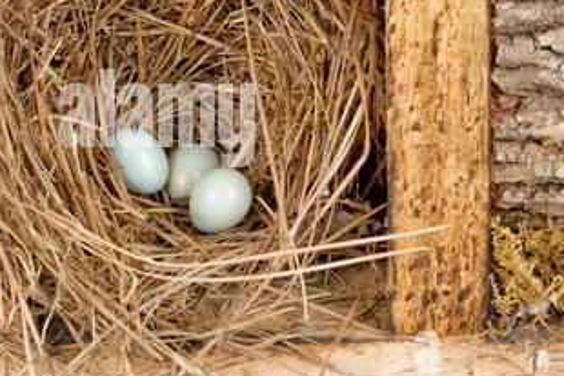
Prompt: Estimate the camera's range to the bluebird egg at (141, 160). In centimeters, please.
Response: About 65.5 cm.

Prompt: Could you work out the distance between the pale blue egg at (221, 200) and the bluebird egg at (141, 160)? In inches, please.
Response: About 1.1 in.

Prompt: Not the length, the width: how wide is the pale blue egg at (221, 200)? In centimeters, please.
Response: About 1.7 cm.

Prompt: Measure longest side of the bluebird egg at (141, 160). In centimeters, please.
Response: About 2.0 cm.

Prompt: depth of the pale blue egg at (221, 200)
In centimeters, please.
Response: About 64.3 cm.

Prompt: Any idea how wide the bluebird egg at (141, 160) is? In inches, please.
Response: About 0.5 in.

